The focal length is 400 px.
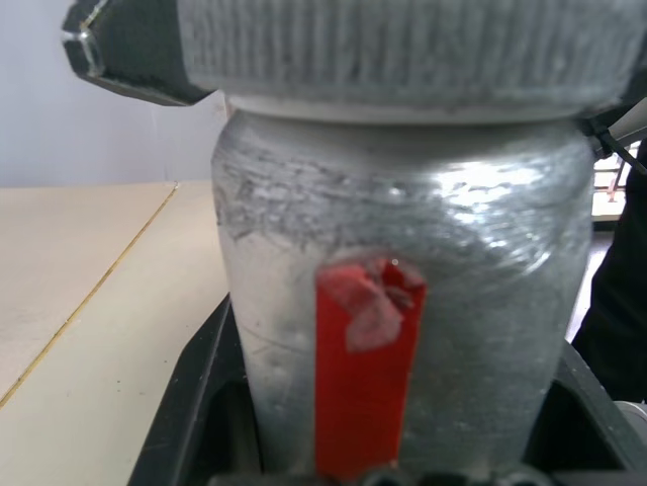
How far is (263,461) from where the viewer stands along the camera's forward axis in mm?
64

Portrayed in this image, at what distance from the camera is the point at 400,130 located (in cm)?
5.5

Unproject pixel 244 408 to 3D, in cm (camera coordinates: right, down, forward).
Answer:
(-1.2, 2.5, 6.2)

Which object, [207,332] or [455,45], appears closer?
[455,45]

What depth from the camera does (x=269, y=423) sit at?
6.1 cm

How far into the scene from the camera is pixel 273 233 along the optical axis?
0.202ft

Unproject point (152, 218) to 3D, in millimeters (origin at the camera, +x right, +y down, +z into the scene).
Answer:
(-219, -33, 506)

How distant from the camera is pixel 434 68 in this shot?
48 mm

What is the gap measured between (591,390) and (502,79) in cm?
5.0

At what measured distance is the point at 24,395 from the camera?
26.8 cm

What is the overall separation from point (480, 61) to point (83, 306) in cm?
39.3

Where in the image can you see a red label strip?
(366, 375)

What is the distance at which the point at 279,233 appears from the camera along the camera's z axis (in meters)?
0.061

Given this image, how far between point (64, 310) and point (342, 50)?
1.269 ft

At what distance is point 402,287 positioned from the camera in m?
0.056

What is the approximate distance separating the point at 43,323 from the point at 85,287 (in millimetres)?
53

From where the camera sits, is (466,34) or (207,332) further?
(207,332)

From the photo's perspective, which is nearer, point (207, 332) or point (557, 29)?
point (557, 29)
